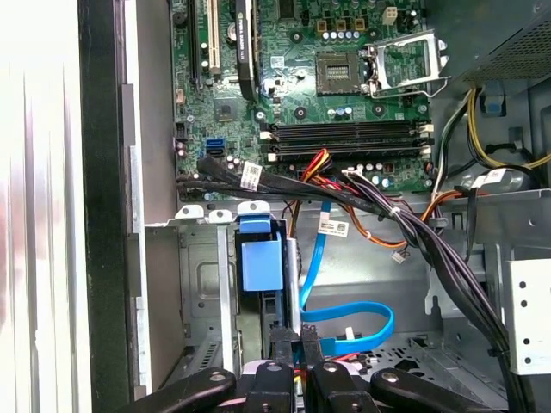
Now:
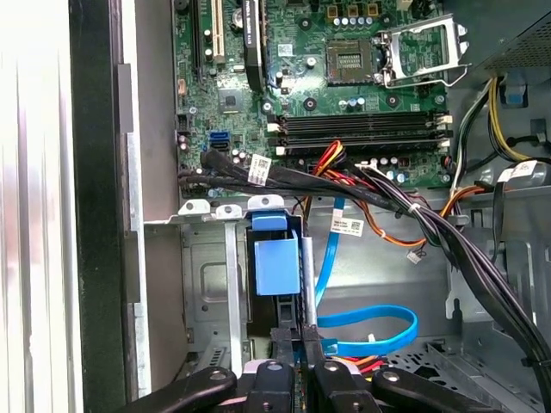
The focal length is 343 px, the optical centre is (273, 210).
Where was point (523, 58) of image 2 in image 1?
[498, 72]
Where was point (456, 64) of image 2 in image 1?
[437, 77]
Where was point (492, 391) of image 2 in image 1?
[464, 380]
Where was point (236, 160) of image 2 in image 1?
[230, 166]
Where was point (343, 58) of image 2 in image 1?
[331, 70]
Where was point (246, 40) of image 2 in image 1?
[239, 56]
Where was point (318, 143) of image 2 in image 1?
[308, 150]
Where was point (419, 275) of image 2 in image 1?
[403, 274]
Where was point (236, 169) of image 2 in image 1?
[229, 175]
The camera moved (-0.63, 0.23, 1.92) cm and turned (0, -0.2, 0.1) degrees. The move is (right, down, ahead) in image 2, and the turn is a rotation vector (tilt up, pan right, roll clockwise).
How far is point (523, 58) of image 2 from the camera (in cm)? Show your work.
Same point in image 1: (498, 72)
Lens distortion: small
Corrected for the turn = (498, 72) rotated by (0, 0.2, -0.1) degrees = (499, 71)
Shift in x = 499 − 523 = -24 px
Pixels from centre = 499 − 273 = 226 px
Depth = (focal length × move right − pixels from centre × move ahead) ÷ shift = (343 × (-0.63) − 226 × 1.92) ÷ (-24) = (-216.09 − 433.92) ÷ (-24) = -650.01 ÷ (-24) = 27.1 cm
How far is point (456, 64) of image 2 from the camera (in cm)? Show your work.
Same point in image 1: (437, 77)
Lens distortion: small
Corrected for the turn = (437, 77) rotated by (0, 0.2, -0.1) degrees = (438, 76)
Shift in x = 438 − 456 = -18 px
Pixels from centre = 438 − 273 = 165 px
Depth = (focal length × move right − pixels from centre × move ahead) ÷ shift = (343 × (-0.63) − 165 × 1.92) ÷ (-18) = (-216.09 − 316.8) ÷ (-18) = -532.89 ÷ (-18) = 29.6 cm
